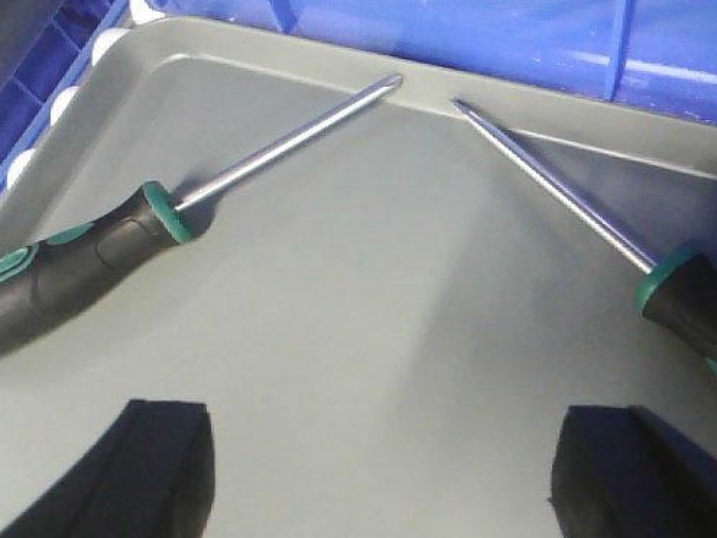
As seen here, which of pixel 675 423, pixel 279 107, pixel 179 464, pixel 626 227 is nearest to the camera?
pixel 179 464

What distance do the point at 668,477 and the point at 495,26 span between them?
0.678 ft

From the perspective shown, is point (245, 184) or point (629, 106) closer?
point (629, 106)

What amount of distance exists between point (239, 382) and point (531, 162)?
13.1 centimetres

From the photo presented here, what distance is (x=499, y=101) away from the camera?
0.269 m

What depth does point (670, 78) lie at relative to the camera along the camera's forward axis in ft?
0.797

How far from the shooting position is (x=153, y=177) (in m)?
0.304

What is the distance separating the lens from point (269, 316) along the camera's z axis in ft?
0.862

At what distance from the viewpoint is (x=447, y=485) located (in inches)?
8.83

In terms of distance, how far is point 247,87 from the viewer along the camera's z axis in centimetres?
31.5

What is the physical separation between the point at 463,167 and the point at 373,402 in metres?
0.095

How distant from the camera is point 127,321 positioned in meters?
0.277

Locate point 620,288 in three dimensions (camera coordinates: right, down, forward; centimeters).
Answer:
(8.8, 0.7, 23.6)

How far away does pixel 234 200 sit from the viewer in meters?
0.288

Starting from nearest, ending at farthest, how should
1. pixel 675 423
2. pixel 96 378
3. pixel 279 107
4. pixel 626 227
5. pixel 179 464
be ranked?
pixel 179 464, pixel 675 423, pixel 626 227, pixel 96 378, pixel 279 107

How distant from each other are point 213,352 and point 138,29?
15.7 cm

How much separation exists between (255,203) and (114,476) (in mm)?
200

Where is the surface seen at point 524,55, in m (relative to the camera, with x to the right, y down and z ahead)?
(0.063, -0.081, 0.267)

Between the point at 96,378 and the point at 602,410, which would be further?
the point at 96,378

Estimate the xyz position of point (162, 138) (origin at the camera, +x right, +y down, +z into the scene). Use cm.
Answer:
(-8.4, -5.6, 31.2)

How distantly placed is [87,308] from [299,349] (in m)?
0.089

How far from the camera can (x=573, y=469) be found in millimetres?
104

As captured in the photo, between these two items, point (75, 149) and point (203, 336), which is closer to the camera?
point (203, 336)
